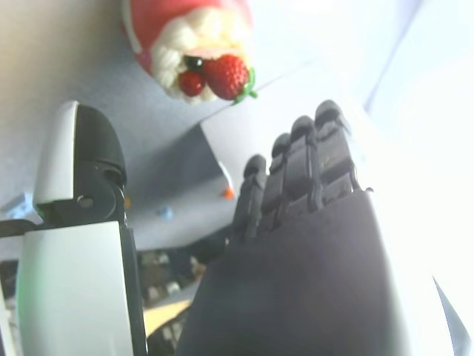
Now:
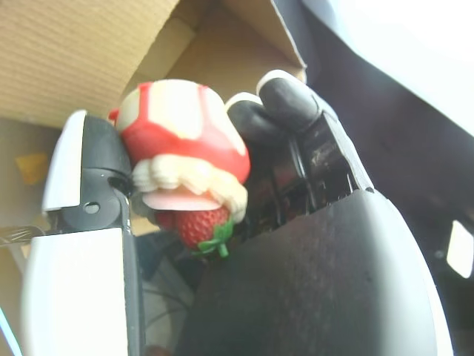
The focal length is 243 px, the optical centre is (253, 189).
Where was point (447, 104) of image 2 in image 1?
[429, 257]
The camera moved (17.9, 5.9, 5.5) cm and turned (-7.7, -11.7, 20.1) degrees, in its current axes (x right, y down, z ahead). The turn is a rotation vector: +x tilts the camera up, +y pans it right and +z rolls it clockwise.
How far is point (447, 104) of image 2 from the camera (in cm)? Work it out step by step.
Match in image 1: (429, 257)
Lens distortion: small
With the camera's turn undone = (429, 257) rotated by (7.7, 11.7, -20.1) degrees = (526, 148)
Parallax in x = 526 - 447 = 79 px
Pixels from centre = 526 - 253 = 273 px
Depth = (focal length * move right - pixels from centre * move ahead) / parallax = (243 * 17.9 - 273 * 5.5) / 79 = (4349.7 - 1501.5) / 79 = 2848.2 / 79 = 36.1 cm
